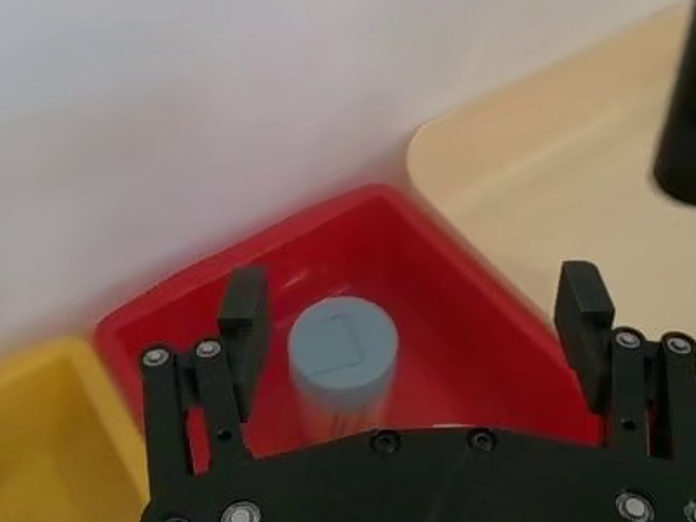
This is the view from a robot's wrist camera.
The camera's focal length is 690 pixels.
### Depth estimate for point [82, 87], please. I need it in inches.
11 inches.

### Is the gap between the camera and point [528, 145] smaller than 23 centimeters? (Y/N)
N.

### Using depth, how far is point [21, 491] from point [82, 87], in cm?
21 centimeters.

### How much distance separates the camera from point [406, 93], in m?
0.40 meters.

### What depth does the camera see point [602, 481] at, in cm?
10 centimeters.

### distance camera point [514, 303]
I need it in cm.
35 centimeters.

